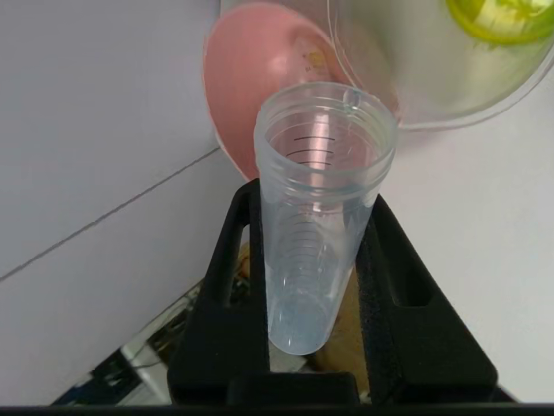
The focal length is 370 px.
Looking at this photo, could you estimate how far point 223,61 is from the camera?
0.891 ft

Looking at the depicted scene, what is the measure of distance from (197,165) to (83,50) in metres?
0.216

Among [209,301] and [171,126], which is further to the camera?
[171,126]

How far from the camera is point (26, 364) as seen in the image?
44.2 centimetres

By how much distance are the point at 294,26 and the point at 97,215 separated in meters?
0.263

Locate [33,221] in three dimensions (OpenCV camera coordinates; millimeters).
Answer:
(-209, 12, 317)

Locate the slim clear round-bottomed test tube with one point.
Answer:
[317, 220]

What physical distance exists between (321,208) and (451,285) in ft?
0.939

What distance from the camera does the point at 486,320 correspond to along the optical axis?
1.066ft

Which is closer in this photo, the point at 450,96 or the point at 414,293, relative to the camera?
the point at 414,293

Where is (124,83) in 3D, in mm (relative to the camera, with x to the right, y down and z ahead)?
(-126, -103, 305)

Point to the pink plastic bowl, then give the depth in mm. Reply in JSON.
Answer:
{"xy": [250, 86], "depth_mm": 298}

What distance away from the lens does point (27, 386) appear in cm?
47.6

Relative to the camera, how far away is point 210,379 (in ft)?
0.214

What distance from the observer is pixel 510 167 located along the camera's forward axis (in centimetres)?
23.9

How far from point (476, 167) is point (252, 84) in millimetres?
177

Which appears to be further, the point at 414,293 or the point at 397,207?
the point at 397,207

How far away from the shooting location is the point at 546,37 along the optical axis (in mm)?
189

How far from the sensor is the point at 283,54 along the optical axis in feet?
0.930
